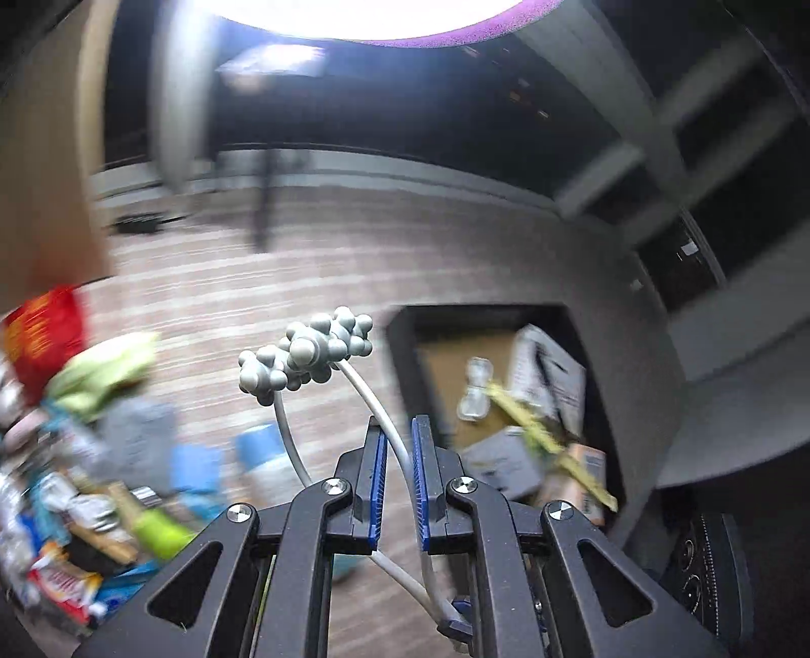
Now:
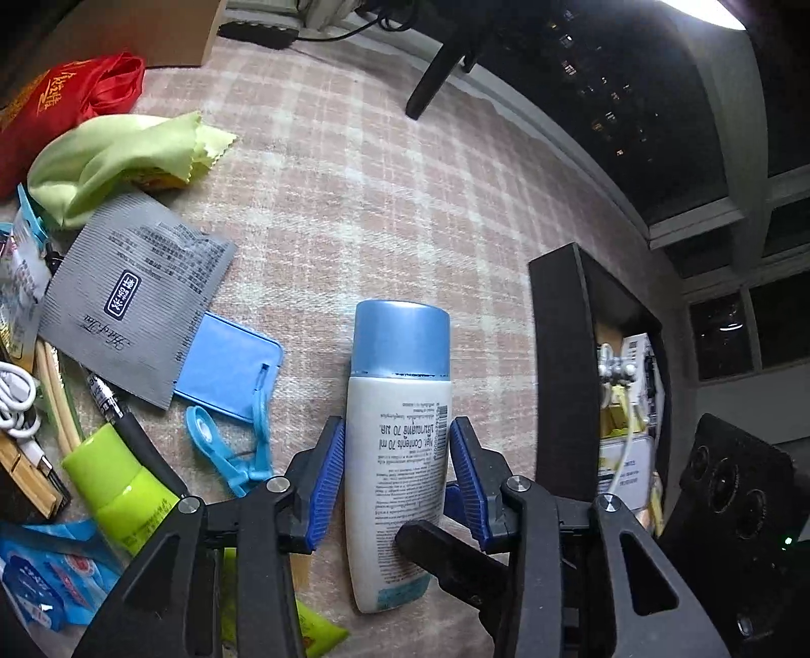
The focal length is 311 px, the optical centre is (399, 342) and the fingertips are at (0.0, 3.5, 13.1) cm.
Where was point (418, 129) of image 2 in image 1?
[269, 261]
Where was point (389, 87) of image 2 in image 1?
[238, 230]
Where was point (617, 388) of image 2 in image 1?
[496, 394]
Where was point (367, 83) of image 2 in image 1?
[223, 237]
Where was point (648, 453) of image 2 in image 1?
[522, 446]
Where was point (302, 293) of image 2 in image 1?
[221, 418]
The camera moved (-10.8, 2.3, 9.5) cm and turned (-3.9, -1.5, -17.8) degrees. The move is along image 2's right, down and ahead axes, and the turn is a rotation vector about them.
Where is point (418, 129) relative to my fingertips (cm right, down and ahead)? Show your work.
Match in image 1: (269, 261)
Lens distortion: too large to triangulate
Estimated depth ≈ 20.0 cm
Right of the camera ≈ 1.5 cm
Down from the camera ≈ -16.5 cm
From the fingertips = (right, down, depth) - fingertips = (1.5, -16.5, 20.0) - (0.0, 3.5, 13.1) = (1.5, -20.0, 6.9) cm
Between the fingers? no
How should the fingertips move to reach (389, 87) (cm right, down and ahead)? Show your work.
Match in image 1: (238, 230)
Lens distortion: too large to triangulate
Estimated depth ≈ 19.6 cm
Right of the camera ≈ -0.9 cm
Down from the camera ≈ -21.4 cm
From the fingertips = (right, down, depth) - fingertips = (-0.9, -21.4, 19.6) - (0.0, 3.5, 13.1) = (-0.9, -24.9, 6.5) cm
Between the fingers? no
